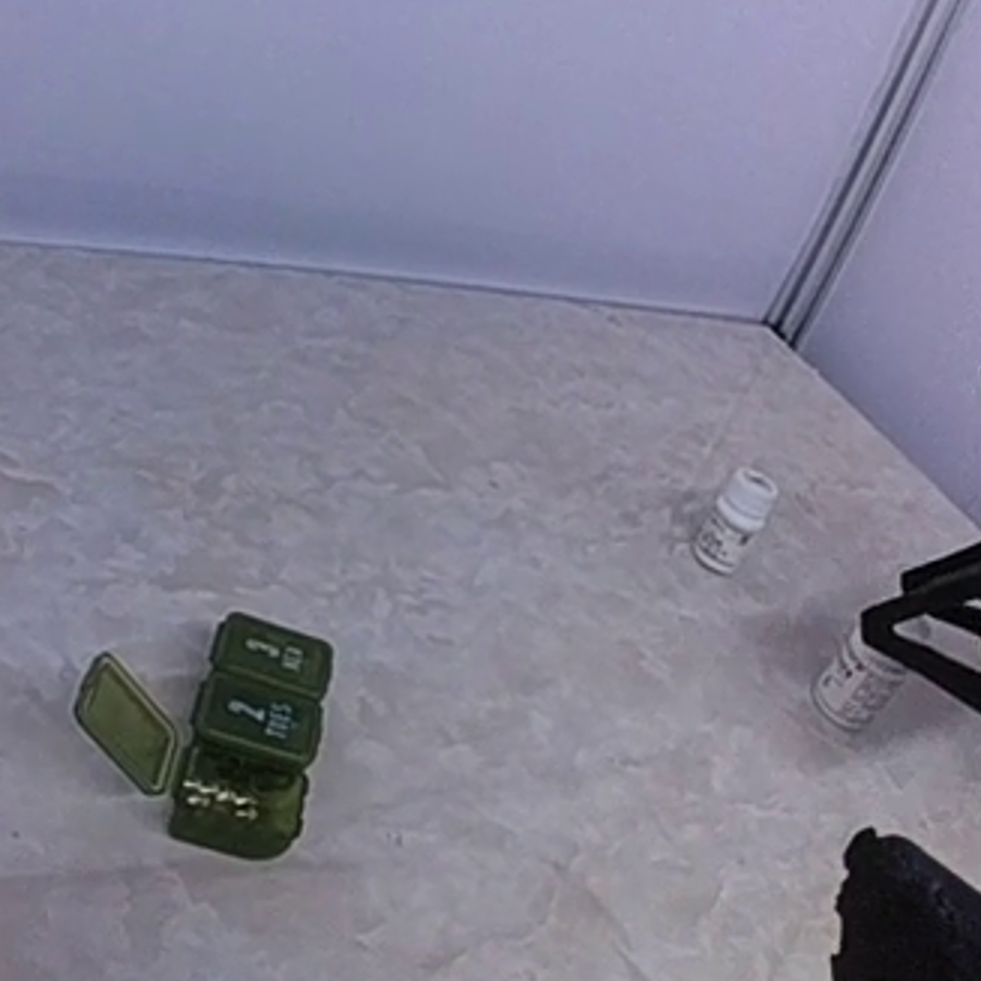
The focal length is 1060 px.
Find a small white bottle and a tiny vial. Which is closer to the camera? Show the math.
Small white bottle: pixel (745, 505), depth ≈ 52.0 cm
Tiny vial: pixel (859, 679), depth ≈ 44.3 cm
Compare the depths: 44.3 < 52.0
Closer: tiny vial
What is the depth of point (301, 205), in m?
0.692
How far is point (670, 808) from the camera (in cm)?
38.2
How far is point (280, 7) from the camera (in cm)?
60.8
